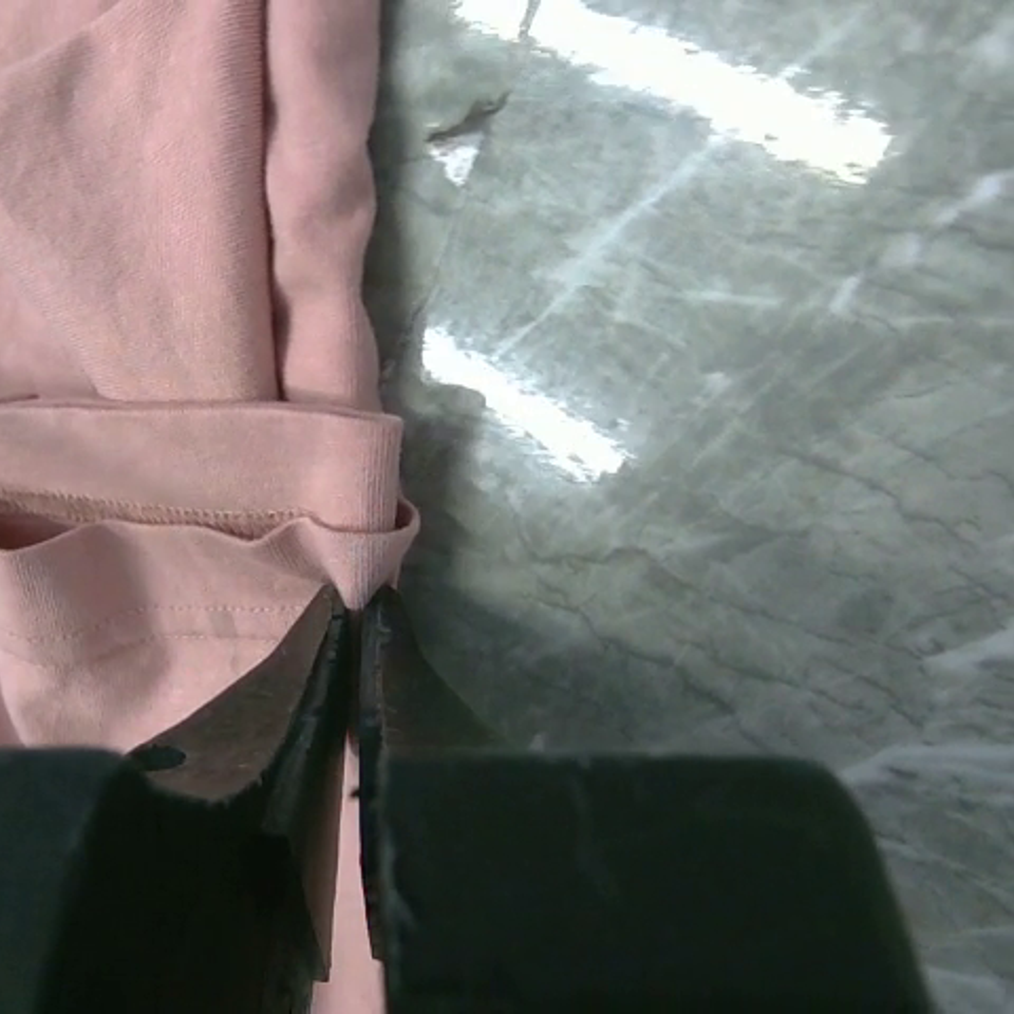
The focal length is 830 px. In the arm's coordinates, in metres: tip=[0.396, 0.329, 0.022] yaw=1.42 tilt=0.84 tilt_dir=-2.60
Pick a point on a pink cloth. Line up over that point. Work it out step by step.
Pink cloth: pixel (72, 442)
Going straight down, the gripper lands at: (376, 596)
Error right in the image: about -0.051 m
Error up in the image: about 0.028 m
Image right, in the arm's axes = (cos(yaw), sin(yaw)) = (cos(1.42), sin(1.42)) = (0.150, 0.989)
Image up, in the arm's axes = (-sin(yaw), cos(yaw)) = (-0.989, 0.150)
Move = error right * image right + error up * image up = -0.051 * (0.150, 0.989) + 0.028 * (-0.989, 0.150) = (-0.035, -0.046) m
Goal = tip + move = (0.396, 0.329) + (-0.035, -0.046) = (0.361, 0.283) m
Distance to move = sqrt((-0.035)^2 + (-0.046)^2) = 0.058 m
Lined up already (within 0.02 m)? 0.058 >= 0.02, so no
